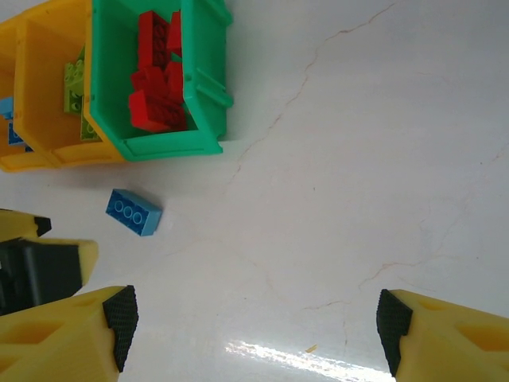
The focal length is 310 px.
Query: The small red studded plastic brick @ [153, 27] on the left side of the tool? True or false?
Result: True.
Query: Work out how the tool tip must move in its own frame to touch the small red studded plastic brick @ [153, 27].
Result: Move the gripper 0.113 m to the left, 0.080 m up and 0.311 m forward.
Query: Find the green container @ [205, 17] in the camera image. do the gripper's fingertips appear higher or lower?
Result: The gripper's fingertips are lower in the camera image.
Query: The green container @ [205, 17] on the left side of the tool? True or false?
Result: True.
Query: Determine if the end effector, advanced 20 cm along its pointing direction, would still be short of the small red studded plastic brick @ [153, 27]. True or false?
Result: True.
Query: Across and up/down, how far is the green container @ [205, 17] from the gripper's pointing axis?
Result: The alignment correction needed for the green container @ [205, 17] in the gripper frame is 0.048 m to the left and 0.086 m up.
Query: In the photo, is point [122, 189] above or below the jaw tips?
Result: In the photo, point [122, 189] is above the jaw tips.
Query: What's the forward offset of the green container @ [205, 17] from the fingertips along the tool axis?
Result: 0.260 m more.
